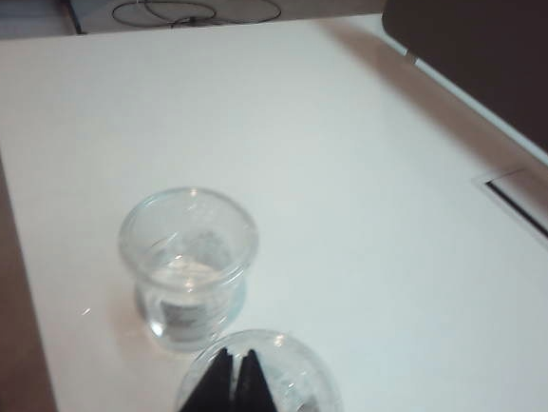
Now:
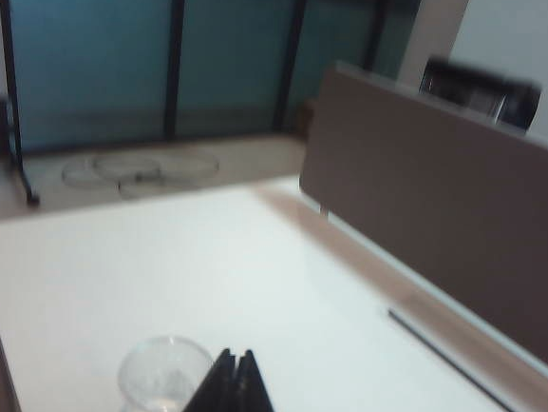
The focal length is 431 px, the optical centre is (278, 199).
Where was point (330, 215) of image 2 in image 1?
[418, 61]
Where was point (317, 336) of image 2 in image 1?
[392, 206]
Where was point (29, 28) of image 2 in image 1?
out of view
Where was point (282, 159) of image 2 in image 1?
[355, 5]
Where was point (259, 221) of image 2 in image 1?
[328, 60]
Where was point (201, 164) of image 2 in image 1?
[262, 6]
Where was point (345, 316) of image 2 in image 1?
[430, 185]
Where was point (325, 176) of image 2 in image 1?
[421, 2]
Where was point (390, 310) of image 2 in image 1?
[490, 181]
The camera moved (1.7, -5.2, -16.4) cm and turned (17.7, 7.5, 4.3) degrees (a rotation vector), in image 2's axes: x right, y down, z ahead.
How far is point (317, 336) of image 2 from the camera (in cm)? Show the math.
In image 1: (392, 206)
Lens distortion: small
With the camera's turn undone = (392, 206) rotated by (-17.7, -7.5, -4.3) degrees = (343, 335)
Disparity in x = 343 − 317 = 26 px
Pixels from centre = 343 − 278 = 65 px
Depth = (focal length × move right − pixels from centre × move ahead) ÷ disparity = (431 × 1.7 − 65 × (-16.4)) ÷ 26 = (732.7 − (-1066)) ÷ 26 = 1798.7 ÷ 26 = 69.2 cm
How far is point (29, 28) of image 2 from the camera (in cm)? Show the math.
In image 1: out of view, so can't triangulate
Depth ≈ 237.4 cm
